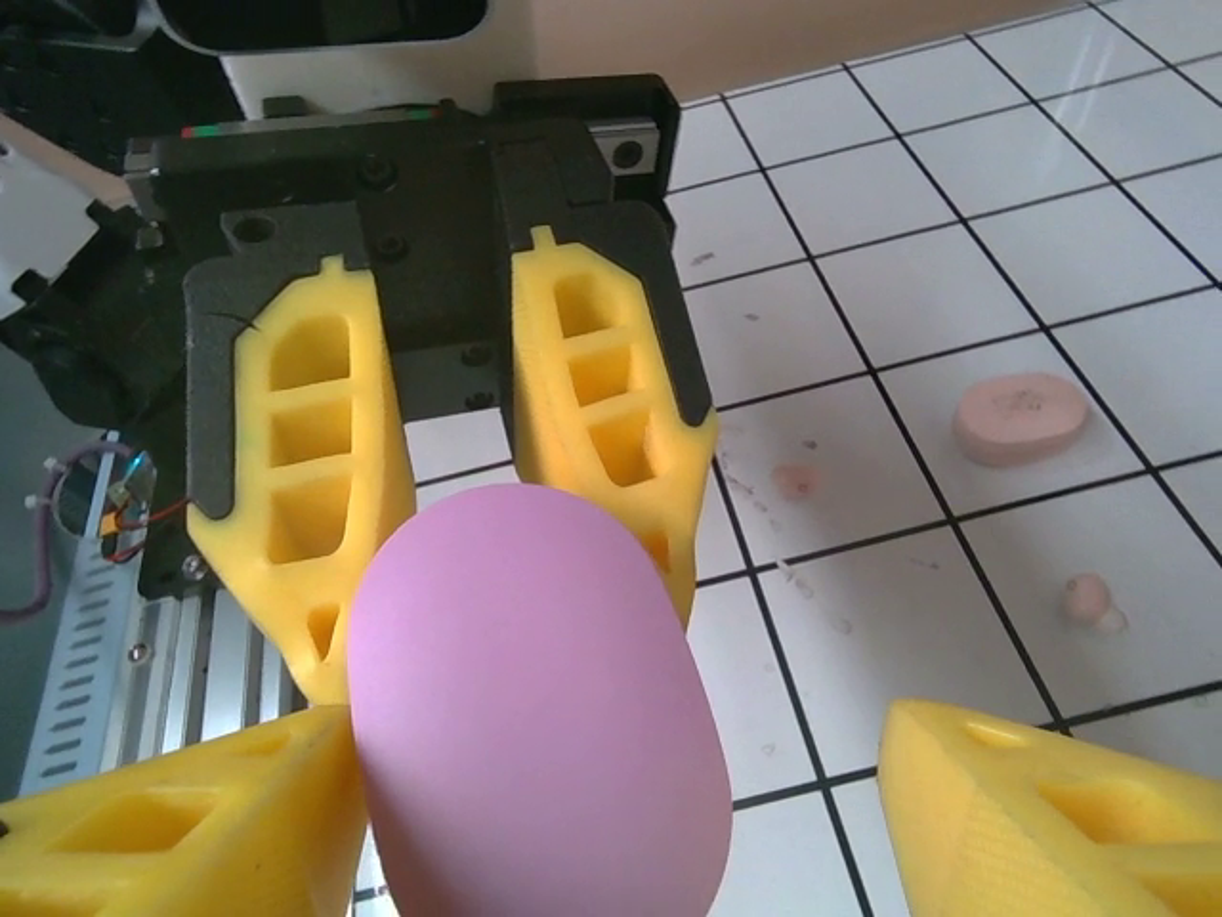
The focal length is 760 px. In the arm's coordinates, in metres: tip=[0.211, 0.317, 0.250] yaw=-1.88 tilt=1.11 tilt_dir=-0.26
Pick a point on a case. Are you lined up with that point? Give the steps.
Case: at (526, 707)
Spot straight below the gripper: (627, 745)
Error right in the picture ≈ -0.009 m
Error up in the picture ≈ 0.000 m
Picture right, in the arm's axes = (cos(yaw), sin(yaw)) = (cos(-1.88), sin(-1.88)) = (-0.304, -0.953)
Picture up, in the arm's axes = (-sin(yaw), cos(yaw)) = (0.953, -0.304)
Move = error right × picture right + error up × picture up = -0.009 × (-0.304, -0.953) + 0.000 × (0.953, -0.304) = (0.003, 0.009) m
Target = tip + move = (0.211, 0.317) + (0.003, 0.009) = (0.214, 0.326) m
Length of the move = √(0.003² + 0.009²) = 0.009 m
Lined up (within 0.02 m)? 0.009 < 0.02, so yes
